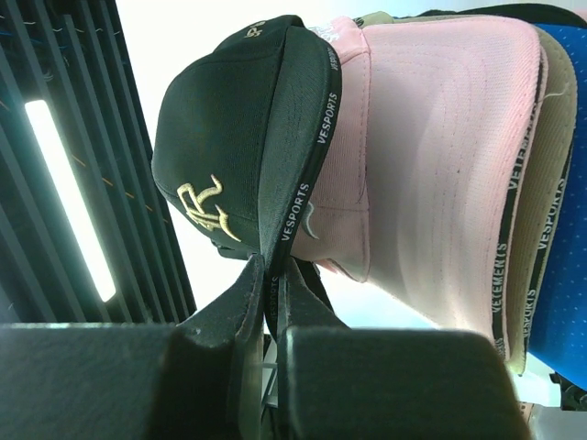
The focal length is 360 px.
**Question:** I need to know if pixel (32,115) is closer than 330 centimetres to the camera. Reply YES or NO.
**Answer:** YES.

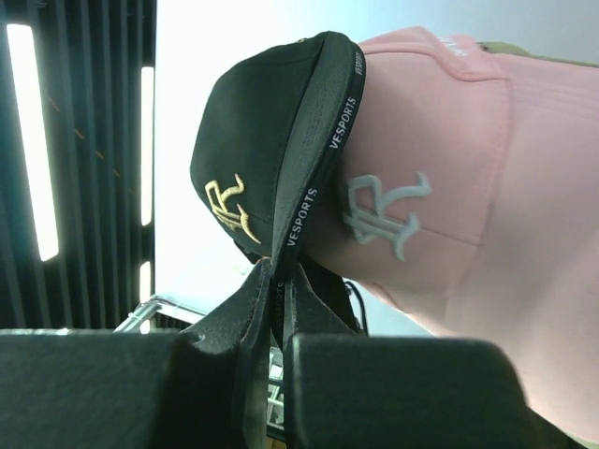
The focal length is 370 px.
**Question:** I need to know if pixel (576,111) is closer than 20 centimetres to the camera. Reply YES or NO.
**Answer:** YES.

